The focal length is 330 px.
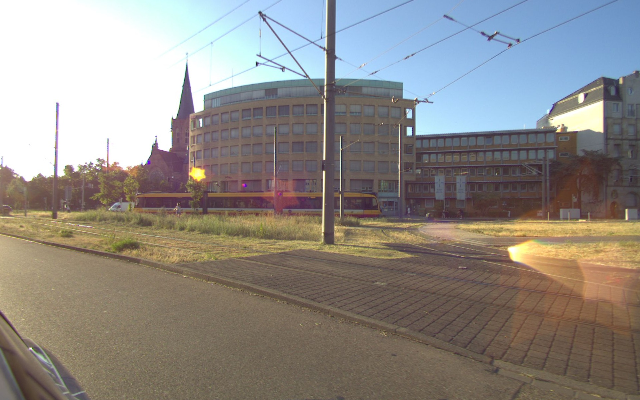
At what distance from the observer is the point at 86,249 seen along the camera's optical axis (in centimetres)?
1016

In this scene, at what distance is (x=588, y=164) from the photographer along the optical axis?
54.5 m

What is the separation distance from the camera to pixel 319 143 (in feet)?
208

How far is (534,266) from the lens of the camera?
7.98 metres

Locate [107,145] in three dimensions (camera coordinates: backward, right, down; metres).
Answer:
(-49.40, -30.83, -7.66)

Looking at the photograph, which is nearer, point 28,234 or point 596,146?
point 28,234

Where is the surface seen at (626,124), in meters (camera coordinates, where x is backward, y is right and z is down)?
(-57.62, 54.00, -12.58)

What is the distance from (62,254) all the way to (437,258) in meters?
10.7

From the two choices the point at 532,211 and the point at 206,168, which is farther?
the point at 206,168

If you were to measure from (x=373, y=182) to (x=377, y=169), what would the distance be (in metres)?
2.48

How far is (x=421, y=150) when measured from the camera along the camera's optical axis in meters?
70.3

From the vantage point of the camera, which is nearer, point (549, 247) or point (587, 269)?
point (587, 269)

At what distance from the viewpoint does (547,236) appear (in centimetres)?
1500

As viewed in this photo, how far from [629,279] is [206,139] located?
73.8m

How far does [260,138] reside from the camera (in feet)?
216

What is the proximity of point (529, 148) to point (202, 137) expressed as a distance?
6641cm

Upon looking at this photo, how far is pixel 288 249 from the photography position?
1086 cm

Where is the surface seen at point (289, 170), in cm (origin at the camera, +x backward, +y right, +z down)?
(-6399, -488, -526)

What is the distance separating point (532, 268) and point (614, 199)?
6774 centimetres

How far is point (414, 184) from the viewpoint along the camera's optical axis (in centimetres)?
7037

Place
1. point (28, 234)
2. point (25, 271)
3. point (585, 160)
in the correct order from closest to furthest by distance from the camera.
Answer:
point (25, 271) → point (28, 234) → point (585, 160)

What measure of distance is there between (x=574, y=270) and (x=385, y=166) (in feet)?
190

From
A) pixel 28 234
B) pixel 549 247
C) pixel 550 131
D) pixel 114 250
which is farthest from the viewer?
pixel 550 131
